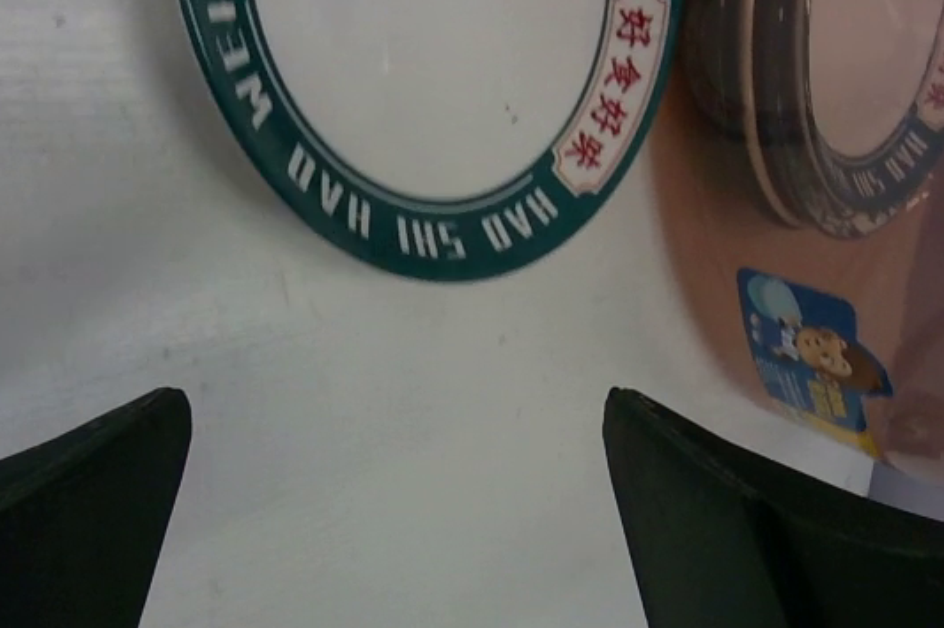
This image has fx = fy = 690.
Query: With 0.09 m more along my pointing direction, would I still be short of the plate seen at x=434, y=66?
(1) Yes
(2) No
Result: (1)
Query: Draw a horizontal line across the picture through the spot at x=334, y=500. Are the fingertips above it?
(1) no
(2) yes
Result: (2)
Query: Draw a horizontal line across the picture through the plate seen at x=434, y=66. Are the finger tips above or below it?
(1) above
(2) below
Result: (2)
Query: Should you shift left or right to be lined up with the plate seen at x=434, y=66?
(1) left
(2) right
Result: (2)
